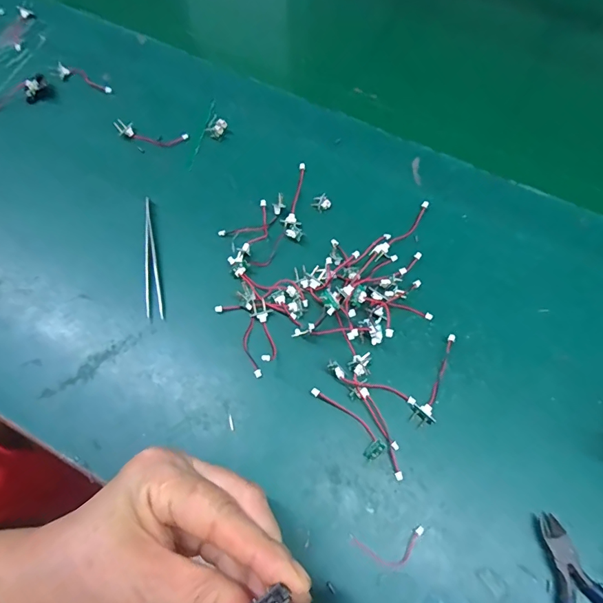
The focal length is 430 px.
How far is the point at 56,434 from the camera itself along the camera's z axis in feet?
0.898

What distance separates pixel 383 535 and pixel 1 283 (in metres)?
0.319

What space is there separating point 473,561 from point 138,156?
0.385m

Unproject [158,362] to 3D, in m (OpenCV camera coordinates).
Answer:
(-0.099, 0.042, 0.296)

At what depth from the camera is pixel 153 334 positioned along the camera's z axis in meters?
0.305

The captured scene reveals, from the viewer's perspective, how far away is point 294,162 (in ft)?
1.194

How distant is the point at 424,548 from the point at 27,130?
0.452 metres

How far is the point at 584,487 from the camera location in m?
0.269

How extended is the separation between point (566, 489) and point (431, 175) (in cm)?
25.1

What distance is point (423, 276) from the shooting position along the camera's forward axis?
12.65 inches

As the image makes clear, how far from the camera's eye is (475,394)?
0.956 feet

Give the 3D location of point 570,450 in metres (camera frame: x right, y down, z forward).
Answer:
(0.175, 0.097, 0.278)

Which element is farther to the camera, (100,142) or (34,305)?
(100,142)

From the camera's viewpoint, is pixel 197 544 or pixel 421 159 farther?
pixel 421 159

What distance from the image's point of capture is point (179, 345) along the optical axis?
30.1 cm

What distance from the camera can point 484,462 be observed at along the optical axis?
0.276m

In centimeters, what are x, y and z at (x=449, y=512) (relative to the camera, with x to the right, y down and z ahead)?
(9.1, 12.9, 26.2)

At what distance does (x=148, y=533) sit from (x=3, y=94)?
417 millimetres

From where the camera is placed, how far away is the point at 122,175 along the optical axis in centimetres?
35.1

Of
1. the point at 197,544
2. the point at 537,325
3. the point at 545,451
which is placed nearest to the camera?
the point at 197,544

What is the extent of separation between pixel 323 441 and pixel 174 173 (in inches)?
9.75

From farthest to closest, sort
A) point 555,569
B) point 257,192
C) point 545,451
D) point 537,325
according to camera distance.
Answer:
point 257,192 > point 537,325 > point 545,451 > point 555,569
